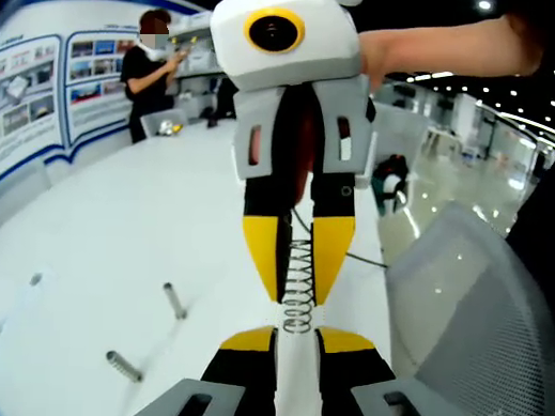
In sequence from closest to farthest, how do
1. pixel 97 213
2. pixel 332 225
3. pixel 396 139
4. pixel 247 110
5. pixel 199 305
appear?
pixel 332 225 → pixel 247 110 → pixel 199 305 → pixel 97 213 → pixel 396 139

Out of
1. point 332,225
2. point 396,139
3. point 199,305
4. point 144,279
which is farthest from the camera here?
point 396,139

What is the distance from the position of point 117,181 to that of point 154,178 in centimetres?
15.0

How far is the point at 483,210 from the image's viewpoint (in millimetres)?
2339

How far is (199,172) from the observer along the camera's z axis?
2.182 ft

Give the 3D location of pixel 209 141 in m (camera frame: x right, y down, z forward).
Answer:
(-0.330, -0.320, 1.027)

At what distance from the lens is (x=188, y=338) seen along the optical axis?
21.8 centimetres

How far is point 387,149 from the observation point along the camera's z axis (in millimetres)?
1138

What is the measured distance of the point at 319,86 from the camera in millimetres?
119

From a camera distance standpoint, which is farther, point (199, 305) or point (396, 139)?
point (396, 139)

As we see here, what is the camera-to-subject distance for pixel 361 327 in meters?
0.238

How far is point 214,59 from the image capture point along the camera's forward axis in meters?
2.190

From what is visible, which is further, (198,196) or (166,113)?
(166,113)

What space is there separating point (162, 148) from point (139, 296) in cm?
87.6

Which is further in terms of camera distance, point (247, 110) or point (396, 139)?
point (396, 139)

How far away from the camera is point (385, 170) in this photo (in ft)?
3.288

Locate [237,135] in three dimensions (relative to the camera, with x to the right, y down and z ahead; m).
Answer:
(-0.024, -0.044, 0.131)

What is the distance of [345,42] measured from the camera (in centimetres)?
8.6

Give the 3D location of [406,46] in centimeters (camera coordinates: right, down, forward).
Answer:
(12.0, -15.9, 15.0)

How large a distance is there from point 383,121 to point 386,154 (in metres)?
0.220

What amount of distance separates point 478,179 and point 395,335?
5.225 meters

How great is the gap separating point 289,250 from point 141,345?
231mm

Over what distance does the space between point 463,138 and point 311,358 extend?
646.6 cm
